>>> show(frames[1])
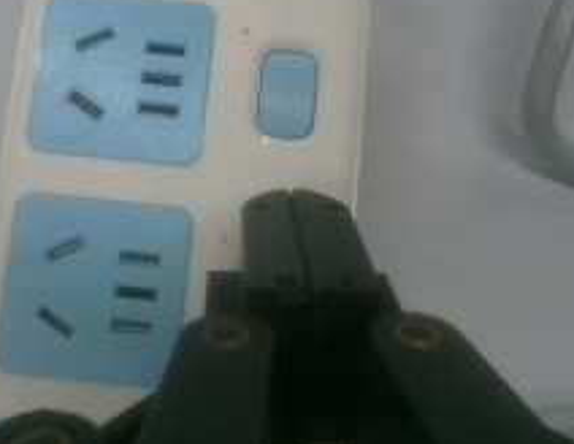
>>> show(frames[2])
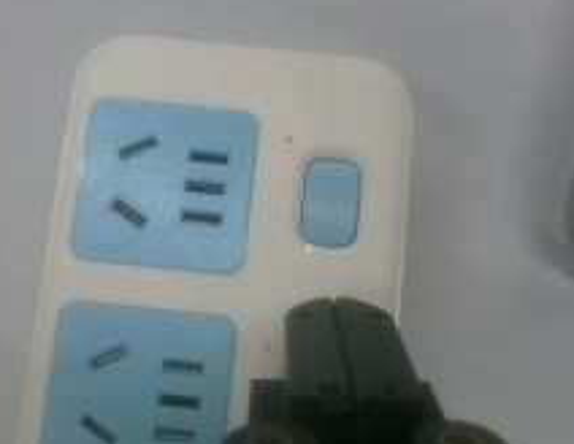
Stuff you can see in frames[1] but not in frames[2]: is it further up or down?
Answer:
down
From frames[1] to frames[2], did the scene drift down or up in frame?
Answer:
down
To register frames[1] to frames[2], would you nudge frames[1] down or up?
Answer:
down
